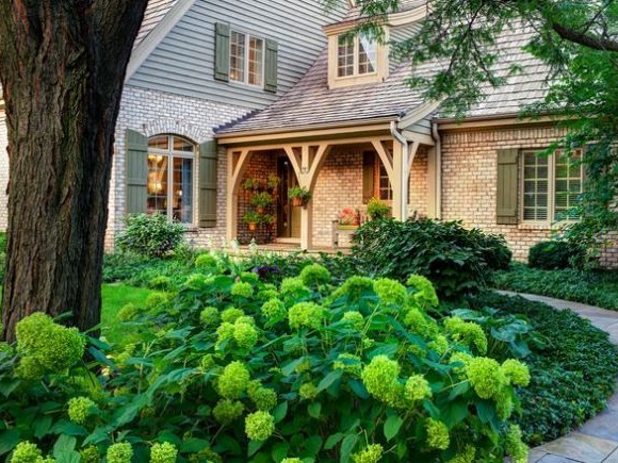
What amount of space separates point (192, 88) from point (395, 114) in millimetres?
5158

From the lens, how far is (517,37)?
13523 mm

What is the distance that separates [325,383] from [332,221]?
12268 millimetres

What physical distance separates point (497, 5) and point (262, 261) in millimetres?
3728

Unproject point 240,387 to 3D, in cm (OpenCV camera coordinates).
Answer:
(-18, 41, 160)

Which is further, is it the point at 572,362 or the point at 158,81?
the point at 158,81

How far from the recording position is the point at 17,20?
2.72 metres

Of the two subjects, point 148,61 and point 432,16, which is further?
point 148,61

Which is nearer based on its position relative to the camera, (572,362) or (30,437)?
(30,437)

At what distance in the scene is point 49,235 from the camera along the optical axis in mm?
2776

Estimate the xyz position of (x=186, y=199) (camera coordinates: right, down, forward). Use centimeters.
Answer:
(-288, -76, 1448)

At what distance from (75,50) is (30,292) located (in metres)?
1.10

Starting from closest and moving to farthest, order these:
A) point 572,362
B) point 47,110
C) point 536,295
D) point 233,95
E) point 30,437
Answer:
point 30,437 < point 47,110 < point 572,362 < point 536,295 < point 233,95

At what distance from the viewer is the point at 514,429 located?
176 cm

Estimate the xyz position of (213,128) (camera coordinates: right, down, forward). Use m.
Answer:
(-2.30, -2.49, 14.76)

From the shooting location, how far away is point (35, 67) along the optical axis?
8.97 ft

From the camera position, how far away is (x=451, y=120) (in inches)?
487

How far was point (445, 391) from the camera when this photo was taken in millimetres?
1598

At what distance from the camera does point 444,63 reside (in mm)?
14246

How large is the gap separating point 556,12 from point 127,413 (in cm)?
528

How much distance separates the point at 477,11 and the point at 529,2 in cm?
117

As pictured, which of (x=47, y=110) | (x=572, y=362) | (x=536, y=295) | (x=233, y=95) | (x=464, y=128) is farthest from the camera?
(x=233, y=95)

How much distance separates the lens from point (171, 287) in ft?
9.85
